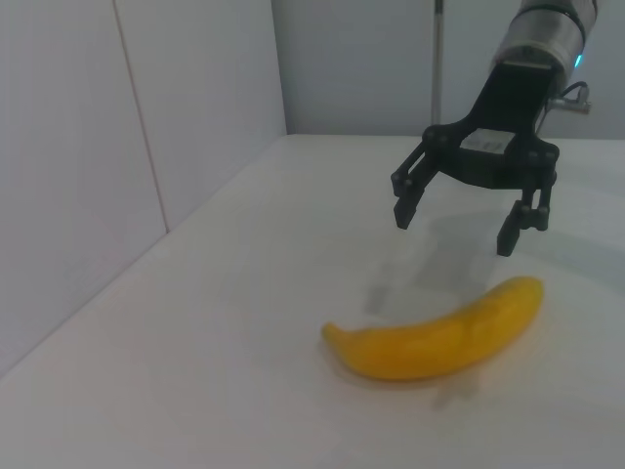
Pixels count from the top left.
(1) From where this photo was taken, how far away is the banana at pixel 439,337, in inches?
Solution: 16.4 in
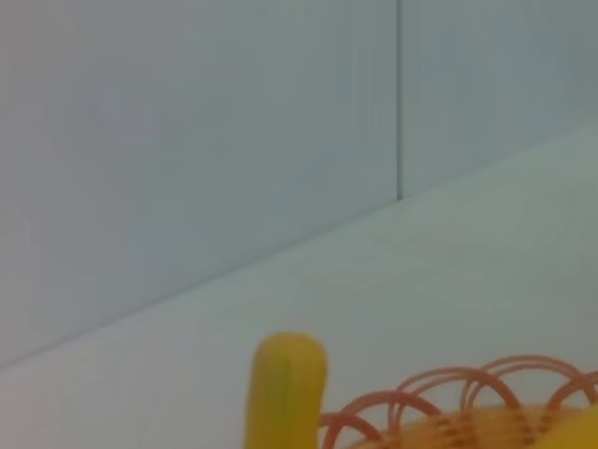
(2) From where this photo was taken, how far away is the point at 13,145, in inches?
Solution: 18.0 in
